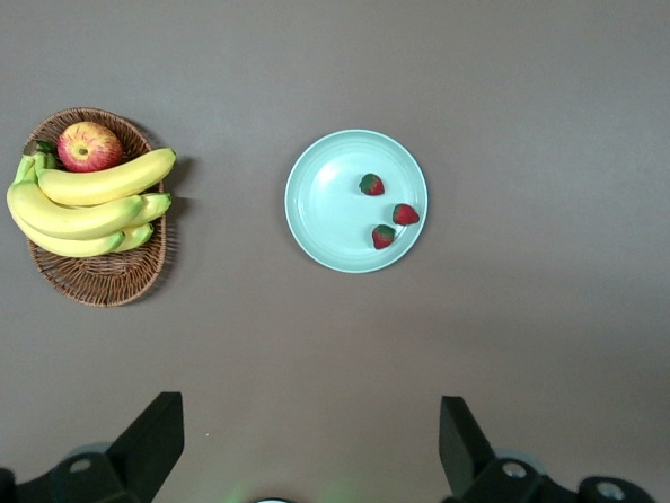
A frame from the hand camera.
Q1. How much depth separates the surface at <490, 32> from the surface at <387, 471> (mm)? No need to be exact.
A1. about 105 mm

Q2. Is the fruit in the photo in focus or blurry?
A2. The fruit is in focus and easy to make out.

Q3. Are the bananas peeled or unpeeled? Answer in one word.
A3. Unpeeled

Q4. Depth to the surface at <544, 323>, please. Report lengths in mm. No need to be exact.
A4. about 654 mm

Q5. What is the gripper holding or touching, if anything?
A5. Nothing

